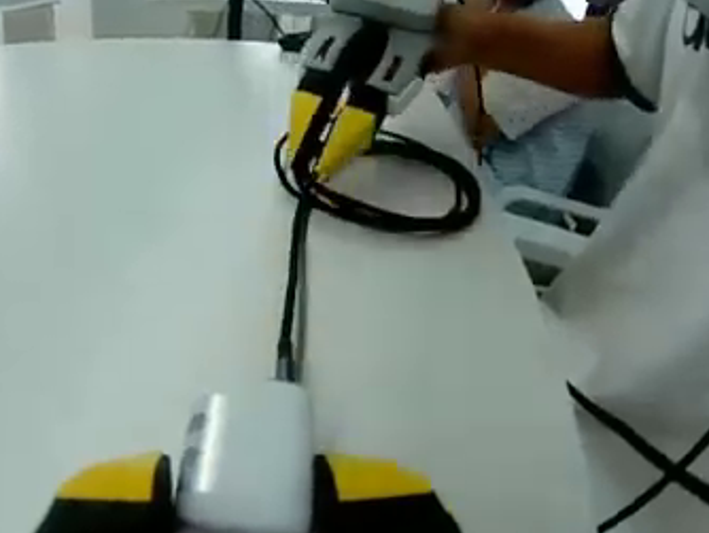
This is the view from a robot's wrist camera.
Need depth of the spot at pixel <402, 56> from the camera. I need it in mm. Roughly is fine. Say it as you would aloud.
two hundred eighty-nine millimetres

What is the distance between the camera and the spot at pixel <11, 58>? I need it in mm. Roughly is fine. Say it as you would aloud.
six hundred six millimetres

How far from the spot at pixel <298, 502> is the spot at pixel <327, 37>? I need it in mm. Roughly is fine. Say it as you would aloud.
three hundred millimetres

the depth at the spot at pixel <130, 170>? I need it in mm. Roughly is fine. Say it as you would aloud.
two hundred eighty-nine millimetres

Looking at this photo, is the spot at pixel <408, 139> or the spot at pixel <327, 37> farther from where the picture was taken?
the spot at pixel <408, 139>

Which has the larger depth value, the spot at pixel <162, 421> or the spot at pixel <298, 502>?
the spot at pixel <162, 421>

What's the straight distance from the spot at pixel <130, 170> over to the spot at pixel <402, 56>? I need it in mm. Roughly is fine. Say it as you would aloud.
two hundred fourteen millimetres

